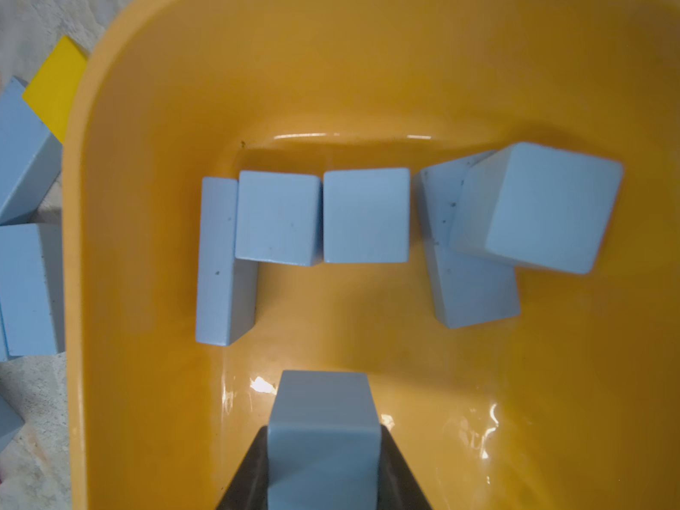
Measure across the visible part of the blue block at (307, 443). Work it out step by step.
Physical size ≈ 3.2 cm
Opposite edges: (267, 443), (380, 443)
Size in pixels = 380 − 267 = 113 px
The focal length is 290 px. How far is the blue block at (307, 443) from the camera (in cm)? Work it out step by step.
Depth = focal length × physical size / size in pixels = 290 × 3.2 / 113 = 8.2 cm
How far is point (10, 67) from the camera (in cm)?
14.8
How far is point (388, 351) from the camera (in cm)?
13.5
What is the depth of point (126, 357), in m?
0.096
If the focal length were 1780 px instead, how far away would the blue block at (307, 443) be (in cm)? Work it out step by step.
Depth = focal length × physical size / size in pixels = 1780 × 3.2 / 113 = 50.4 cm
